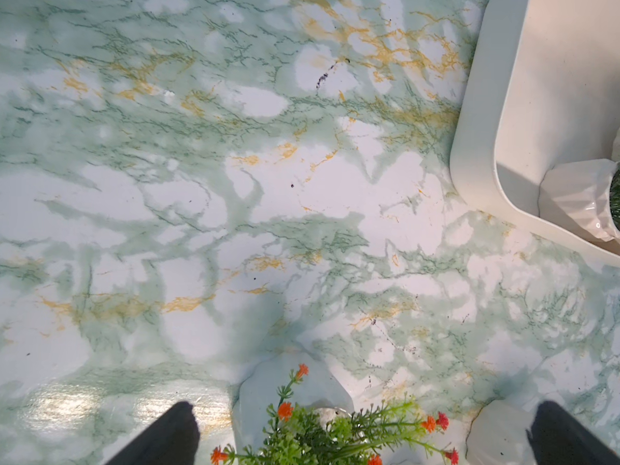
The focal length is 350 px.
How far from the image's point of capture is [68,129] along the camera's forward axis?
259mm

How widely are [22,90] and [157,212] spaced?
10.5 cm

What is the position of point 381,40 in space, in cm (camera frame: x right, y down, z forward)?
(7.1, -17.5, 32.7)

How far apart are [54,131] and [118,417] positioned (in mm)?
194

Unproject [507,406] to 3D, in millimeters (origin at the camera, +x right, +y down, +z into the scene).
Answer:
(242, 198, 399)

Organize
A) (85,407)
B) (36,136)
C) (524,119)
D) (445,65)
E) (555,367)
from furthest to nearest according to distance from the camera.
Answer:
(555,367), (524,119), (445,65), (85,407), (36,136)

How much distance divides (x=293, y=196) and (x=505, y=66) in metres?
0.222

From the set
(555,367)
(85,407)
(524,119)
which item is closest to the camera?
(85,407)

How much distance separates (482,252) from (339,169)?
0.204 meters

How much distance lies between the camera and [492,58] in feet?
1.037

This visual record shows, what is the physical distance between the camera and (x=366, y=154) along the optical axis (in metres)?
0.331

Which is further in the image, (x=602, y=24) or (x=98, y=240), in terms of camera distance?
(x=602, y=24)

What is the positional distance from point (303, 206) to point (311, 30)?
14.4 centimetres

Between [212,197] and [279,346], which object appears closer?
[212,197]

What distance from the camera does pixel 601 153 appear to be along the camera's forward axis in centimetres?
44.5

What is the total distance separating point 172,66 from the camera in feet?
0.902

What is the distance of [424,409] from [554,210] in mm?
268

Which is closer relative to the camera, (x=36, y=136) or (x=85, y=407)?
(x=36, y=136)

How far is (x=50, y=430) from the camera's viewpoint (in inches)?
10.58

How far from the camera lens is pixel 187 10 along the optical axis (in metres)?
0.275

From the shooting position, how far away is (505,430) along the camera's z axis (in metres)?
0.369

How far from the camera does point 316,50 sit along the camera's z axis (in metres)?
0.308

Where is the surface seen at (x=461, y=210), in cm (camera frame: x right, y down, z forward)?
(17.3, -2.3, 37.3)
